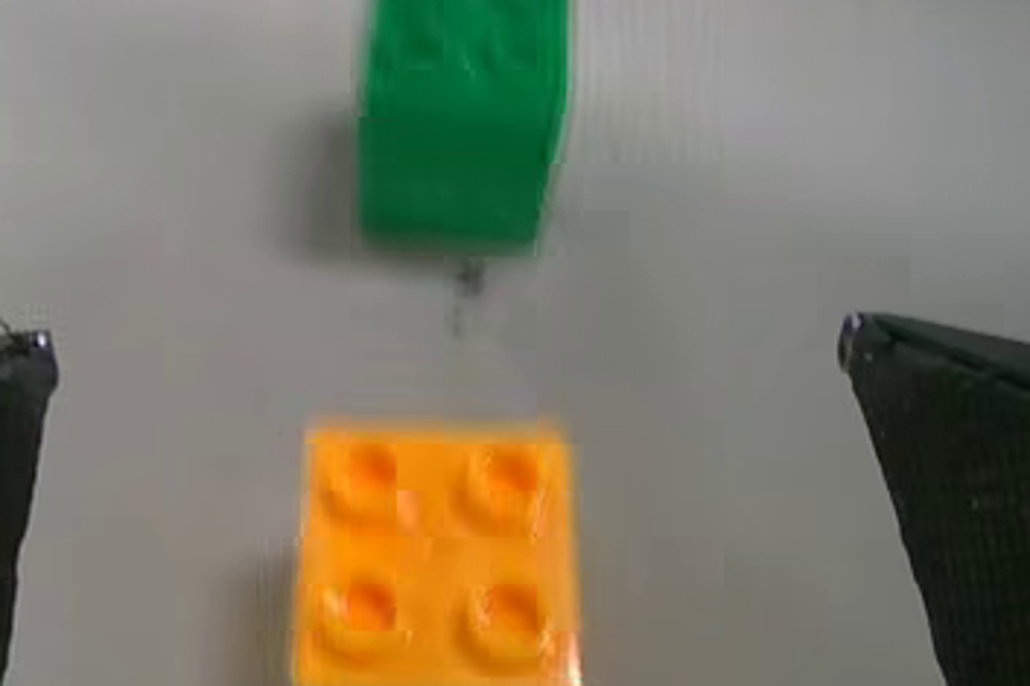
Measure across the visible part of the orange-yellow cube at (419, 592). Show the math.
Actual span ≈ 3.0 cm
Edge pixels: (296, 591), (576, 595)
Apparent span = √((576 − 296)² + (595 − 591)²) = 280 px
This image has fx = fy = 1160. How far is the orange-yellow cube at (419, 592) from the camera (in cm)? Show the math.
Depth = focal length × actual span ÷ apparent span = 1160 × 3.0 ÷ 280 = 12.4 cm
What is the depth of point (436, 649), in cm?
12.0
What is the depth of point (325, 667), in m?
0.119
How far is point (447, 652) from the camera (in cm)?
12.0
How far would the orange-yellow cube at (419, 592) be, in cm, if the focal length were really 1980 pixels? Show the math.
Depth = focal length × actual span ÷ apparent span = 1980 × 3.0 ÷ 280 = 21.2 cm
